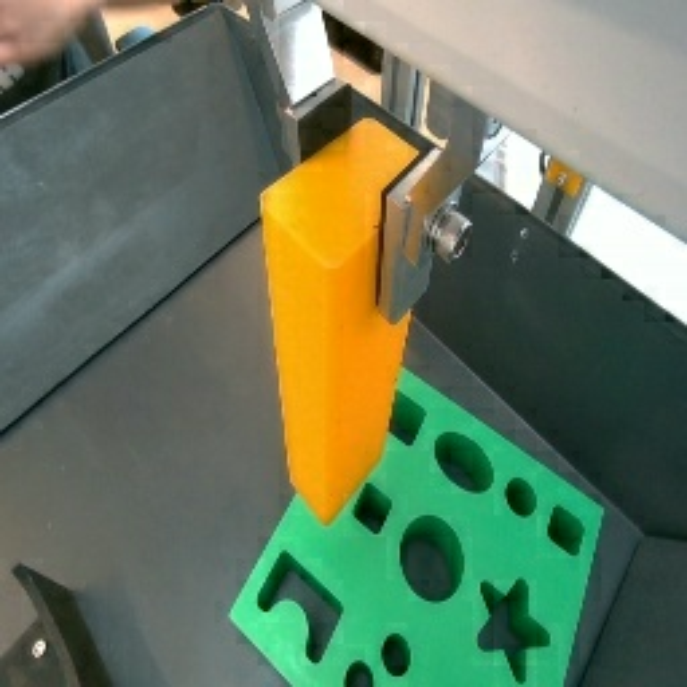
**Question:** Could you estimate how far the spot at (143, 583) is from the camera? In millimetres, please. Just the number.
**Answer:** 387

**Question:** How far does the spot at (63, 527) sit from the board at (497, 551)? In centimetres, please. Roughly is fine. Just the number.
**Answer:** 41

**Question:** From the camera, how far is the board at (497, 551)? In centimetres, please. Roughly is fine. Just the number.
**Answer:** 35

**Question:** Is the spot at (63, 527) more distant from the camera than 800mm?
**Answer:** no

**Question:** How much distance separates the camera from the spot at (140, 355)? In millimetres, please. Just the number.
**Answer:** 497

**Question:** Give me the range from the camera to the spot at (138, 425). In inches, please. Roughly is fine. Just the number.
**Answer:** 18

